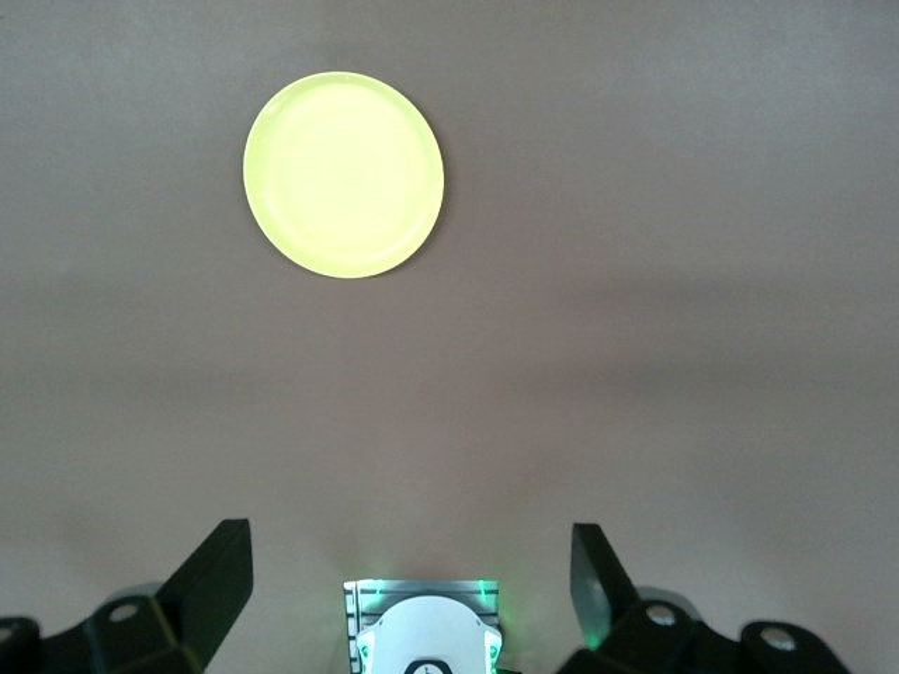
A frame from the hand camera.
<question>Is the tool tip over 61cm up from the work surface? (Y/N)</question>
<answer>N</answer>
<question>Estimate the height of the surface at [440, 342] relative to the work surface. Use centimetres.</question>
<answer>0.0</answer>
